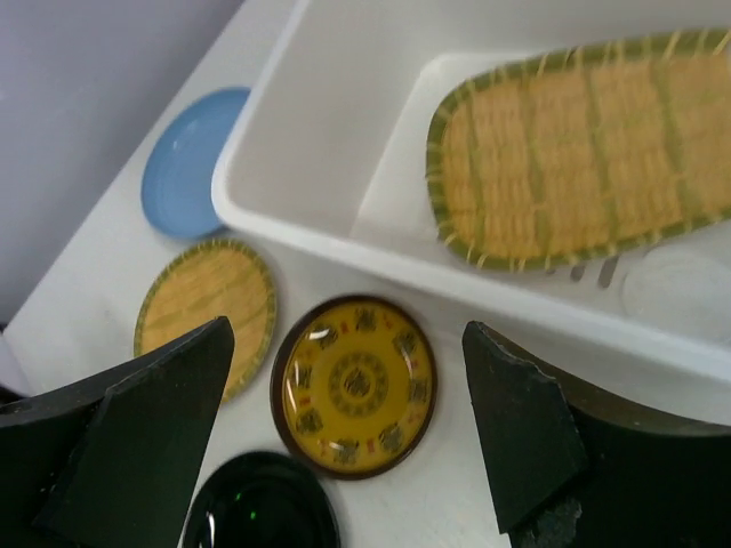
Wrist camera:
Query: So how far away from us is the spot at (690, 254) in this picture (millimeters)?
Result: Somewhere near 296mm.
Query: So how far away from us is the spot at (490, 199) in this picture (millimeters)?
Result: Somewhere near 330mm.
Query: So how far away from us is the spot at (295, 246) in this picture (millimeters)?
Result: Somewhere near 243mm.
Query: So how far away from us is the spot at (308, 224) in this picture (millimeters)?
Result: Somewhere near 354mm.
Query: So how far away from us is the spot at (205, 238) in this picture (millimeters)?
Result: Somewhere near 512mm.
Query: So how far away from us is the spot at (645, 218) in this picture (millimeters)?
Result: Somewhere near 285mm.
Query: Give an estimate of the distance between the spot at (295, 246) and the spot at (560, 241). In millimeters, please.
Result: roughly 180mm
